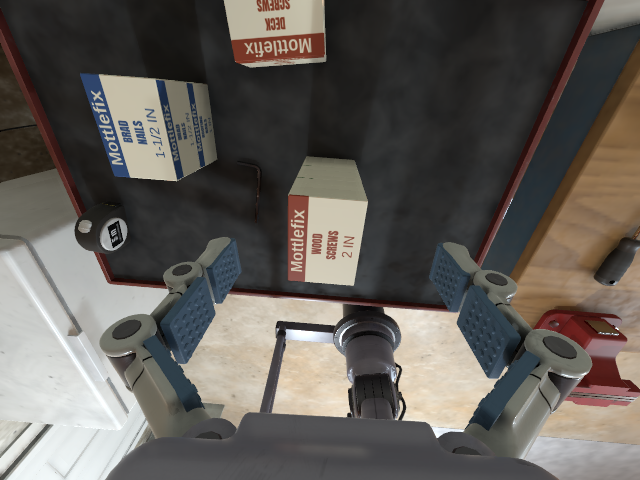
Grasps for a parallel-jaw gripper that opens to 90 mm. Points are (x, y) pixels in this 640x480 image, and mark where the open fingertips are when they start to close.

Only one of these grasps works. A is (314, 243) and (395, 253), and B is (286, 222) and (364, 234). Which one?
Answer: B

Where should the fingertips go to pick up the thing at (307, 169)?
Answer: [[283, 227], [367, 233]]

